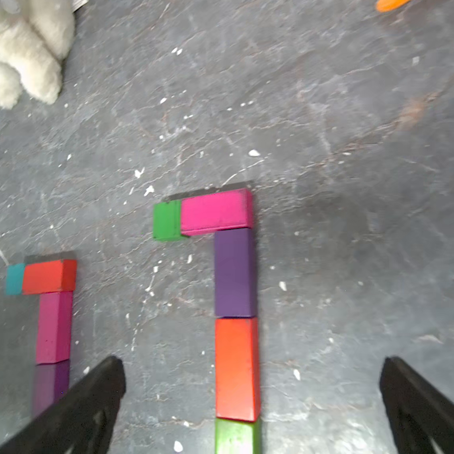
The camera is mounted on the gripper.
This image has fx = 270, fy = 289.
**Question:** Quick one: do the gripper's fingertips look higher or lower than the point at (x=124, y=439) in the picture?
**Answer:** higher

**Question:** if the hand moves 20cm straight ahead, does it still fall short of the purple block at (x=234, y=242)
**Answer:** no

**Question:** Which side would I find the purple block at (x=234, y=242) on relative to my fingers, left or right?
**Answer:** left

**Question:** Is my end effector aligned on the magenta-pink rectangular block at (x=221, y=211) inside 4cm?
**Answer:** yes

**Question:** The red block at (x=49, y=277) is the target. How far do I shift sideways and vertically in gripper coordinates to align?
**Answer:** 21cm left, 8cm down

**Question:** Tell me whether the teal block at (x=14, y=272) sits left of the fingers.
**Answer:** yes

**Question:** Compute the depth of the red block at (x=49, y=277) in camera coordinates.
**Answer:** about 27cm

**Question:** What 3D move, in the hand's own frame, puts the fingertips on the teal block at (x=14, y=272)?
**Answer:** 26cm left, 9cm down, 17cm forward

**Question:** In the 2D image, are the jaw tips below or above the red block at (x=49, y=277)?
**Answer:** below

